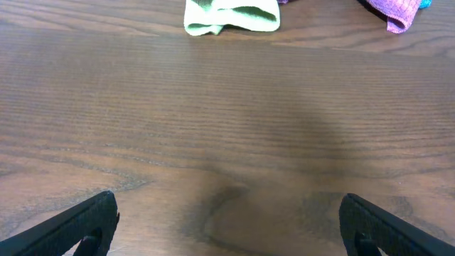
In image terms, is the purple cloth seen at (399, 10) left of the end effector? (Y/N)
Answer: N
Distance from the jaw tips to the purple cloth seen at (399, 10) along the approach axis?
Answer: Roughly 0.256 metres.
